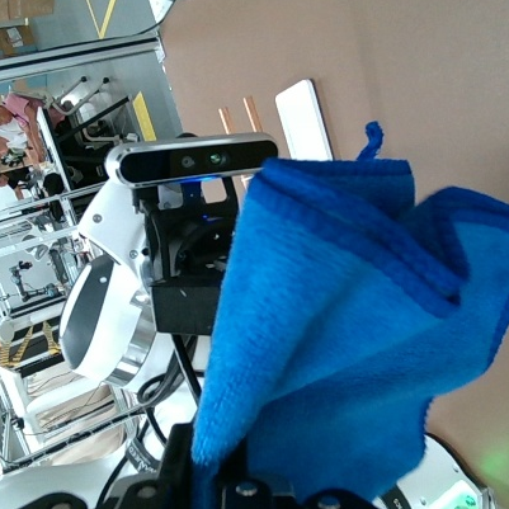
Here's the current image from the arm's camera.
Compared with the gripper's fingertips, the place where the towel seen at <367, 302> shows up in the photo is higher.
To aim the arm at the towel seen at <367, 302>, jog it 45 millimetres to the right and 55 millimetres up.
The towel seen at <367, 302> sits 130 millimetres from the camera.
